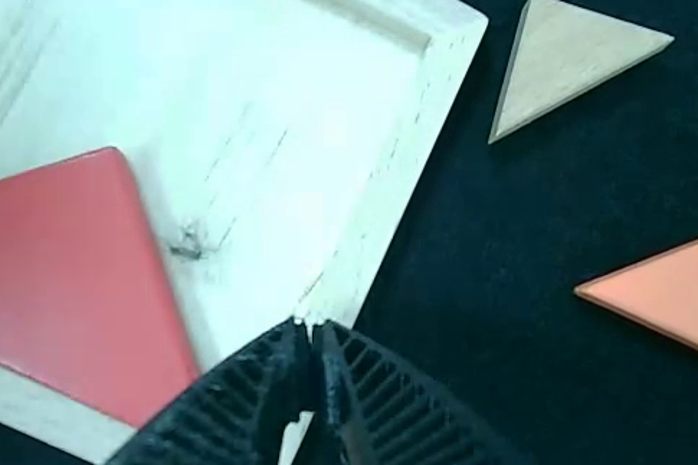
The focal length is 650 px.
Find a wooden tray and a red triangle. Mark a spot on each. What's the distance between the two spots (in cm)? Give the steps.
Wooden tray: pixel (272, 75), depth ≈ 15.3 cm
Red triangle: pixel (39, 272), depth ≈ 14.4 cm
Gap across the image ≈ 6.8 cm
Depth gap = 15.3 − 14.4 = 0.9 cm
Distance = √(gap across the image² + depth gap²) = √(6.8² + 0.9²) = 6.9 cm
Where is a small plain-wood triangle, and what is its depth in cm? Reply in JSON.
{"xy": [569, 49], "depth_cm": 15.1}
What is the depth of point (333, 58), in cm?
15.4
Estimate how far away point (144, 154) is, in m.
0.15
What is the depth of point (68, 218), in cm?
14.5
